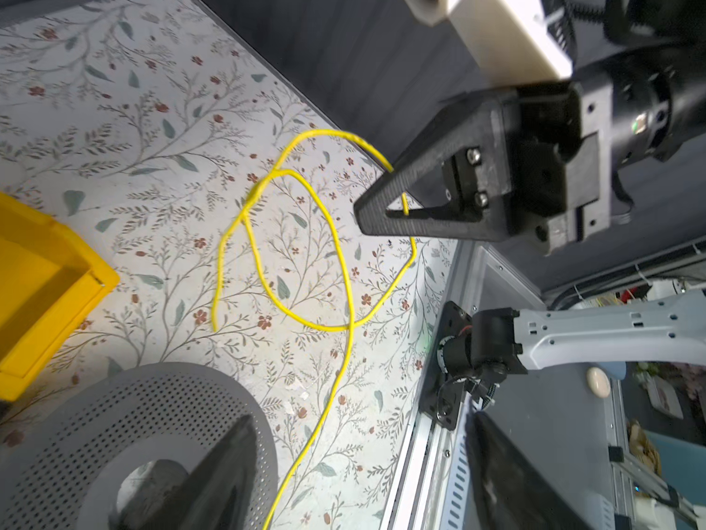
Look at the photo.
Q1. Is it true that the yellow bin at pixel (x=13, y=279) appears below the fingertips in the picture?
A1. no

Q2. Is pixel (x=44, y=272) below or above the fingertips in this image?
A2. above

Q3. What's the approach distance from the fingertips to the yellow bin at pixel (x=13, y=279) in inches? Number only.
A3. 7.9

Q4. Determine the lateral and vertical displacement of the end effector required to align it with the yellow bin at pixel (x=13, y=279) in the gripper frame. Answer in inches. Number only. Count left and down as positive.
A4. (13.0, 2.7)

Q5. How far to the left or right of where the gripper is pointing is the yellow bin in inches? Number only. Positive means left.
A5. 13.0

